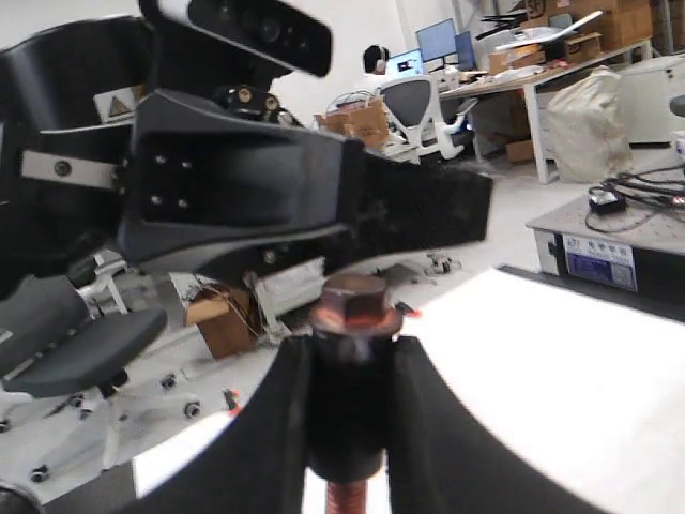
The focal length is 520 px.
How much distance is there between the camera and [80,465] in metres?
2.15

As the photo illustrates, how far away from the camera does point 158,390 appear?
253.1cm

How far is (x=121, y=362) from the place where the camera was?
2.00 metres

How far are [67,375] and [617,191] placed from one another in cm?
189.4

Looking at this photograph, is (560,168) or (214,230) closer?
(214,230)

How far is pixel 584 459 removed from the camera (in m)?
0.46

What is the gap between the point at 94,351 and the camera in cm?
205.0

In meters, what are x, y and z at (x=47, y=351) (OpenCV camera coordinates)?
(-1.263, 0.500, 2.211)

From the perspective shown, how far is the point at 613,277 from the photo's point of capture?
770 mm

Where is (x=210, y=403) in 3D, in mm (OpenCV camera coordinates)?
(-597, 740, 2277)

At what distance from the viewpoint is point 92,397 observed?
258.3 centimetres

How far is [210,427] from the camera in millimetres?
691

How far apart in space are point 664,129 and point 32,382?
3.81m

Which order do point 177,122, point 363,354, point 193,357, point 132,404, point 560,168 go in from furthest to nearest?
point 560,168, point 193,357, point 132,404, point 177,122, point 363,354

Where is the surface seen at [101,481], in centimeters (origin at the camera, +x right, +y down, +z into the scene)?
(-30.7, 31.0, 65.5)

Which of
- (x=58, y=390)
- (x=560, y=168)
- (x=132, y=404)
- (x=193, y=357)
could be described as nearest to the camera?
(x=58, y=390)

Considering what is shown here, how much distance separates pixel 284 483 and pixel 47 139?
0.14 meters

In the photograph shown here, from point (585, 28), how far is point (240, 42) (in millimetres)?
4317

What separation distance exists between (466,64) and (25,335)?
4.04m

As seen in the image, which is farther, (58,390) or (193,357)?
(193,357)

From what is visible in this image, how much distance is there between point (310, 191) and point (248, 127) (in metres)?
0.03

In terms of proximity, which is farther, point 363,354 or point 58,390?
point 58,390

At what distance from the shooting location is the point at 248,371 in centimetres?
243.4
